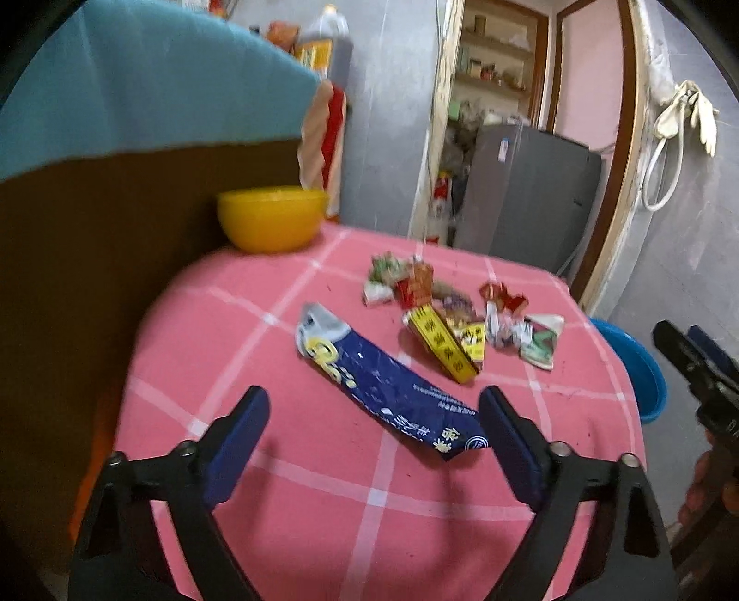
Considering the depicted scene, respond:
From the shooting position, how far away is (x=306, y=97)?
319mm

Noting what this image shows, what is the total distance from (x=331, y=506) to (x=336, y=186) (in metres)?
0.59

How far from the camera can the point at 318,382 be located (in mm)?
172

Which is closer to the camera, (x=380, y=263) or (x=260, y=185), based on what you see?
(x=380, y=263)

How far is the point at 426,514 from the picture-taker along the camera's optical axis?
115 millimetres

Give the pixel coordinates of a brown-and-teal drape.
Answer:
[116,139]

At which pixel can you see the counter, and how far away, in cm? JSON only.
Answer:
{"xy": [287, 463], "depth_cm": 12.8}

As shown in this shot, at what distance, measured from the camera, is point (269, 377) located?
0.17 m

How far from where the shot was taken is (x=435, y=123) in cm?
61.3

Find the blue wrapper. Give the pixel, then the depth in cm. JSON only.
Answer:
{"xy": [388, 384], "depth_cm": 16.7}

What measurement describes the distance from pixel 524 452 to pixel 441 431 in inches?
2.80

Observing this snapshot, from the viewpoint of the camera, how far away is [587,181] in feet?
2.97

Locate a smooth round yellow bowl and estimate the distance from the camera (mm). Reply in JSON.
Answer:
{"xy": [273, 217], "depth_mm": 261}

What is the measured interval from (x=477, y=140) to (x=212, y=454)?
164.2cm

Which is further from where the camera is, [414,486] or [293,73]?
[293,73]

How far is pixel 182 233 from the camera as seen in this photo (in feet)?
0.74

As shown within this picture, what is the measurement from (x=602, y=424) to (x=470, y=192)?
4.801 ft

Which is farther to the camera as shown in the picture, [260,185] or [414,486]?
[260,185]

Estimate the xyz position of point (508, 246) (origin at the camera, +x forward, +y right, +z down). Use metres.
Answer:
(1.126, 0.607, -0.288)

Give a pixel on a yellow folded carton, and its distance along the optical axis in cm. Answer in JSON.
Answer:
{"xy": [446, 345], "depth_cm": 18.3}

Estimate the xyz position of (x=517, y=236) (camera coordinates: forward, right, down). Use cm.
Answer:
(109.7, 64.4, -33.1)

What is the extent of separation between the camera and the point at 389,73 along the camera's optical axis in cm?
53.5
